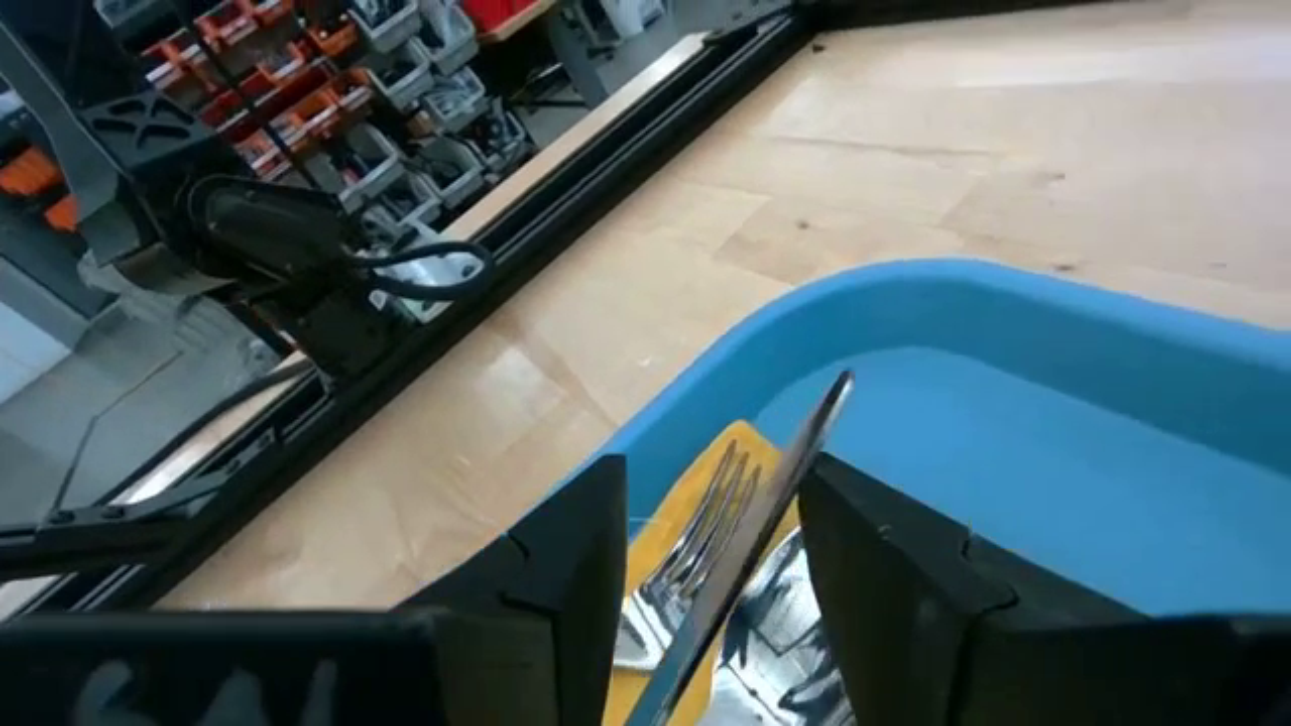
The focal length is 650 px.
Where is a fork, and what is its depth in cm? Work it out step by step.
Location: (656, 606)
Opposite edges: (621, 667), (744, 451)
Apparent size = √((744 - 621)² + (667 - 451)²) = 249 px
Physical size ≈ 6.9 cm
Distance = focal length · physical size / apparent size = 650 · 6.9 / 249 = 18.0 cm
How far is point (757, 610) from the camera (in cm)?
15.8
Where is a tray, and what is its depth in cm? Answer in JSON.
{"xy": [1070, 406], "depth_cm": 17.1}
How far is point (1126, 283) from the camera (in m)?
0.19
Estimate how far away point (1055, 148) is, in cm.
24.7
